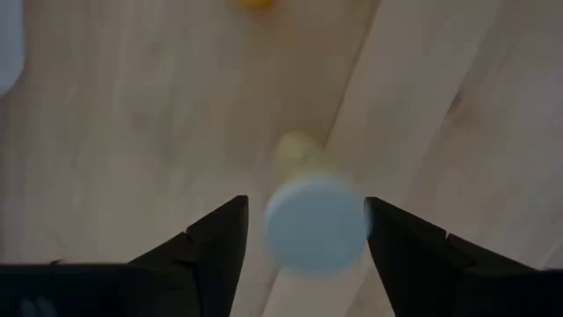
pixel column 293, row 240 depth (from camera) (centimeters): 9.3
pixel column 115, row 205 camera range (centimeters): 13.8
pixel column 468, row 128 depth (centimeters): 13.8
larger camera distance pixel column 340, row 198 or pixel column 3, row 152: pixel column 3, row 152
depth at pixel column 309, row 232 (centimeters): 9.2
pixel column 119, row 139 z-depth (centimeters): 12.7
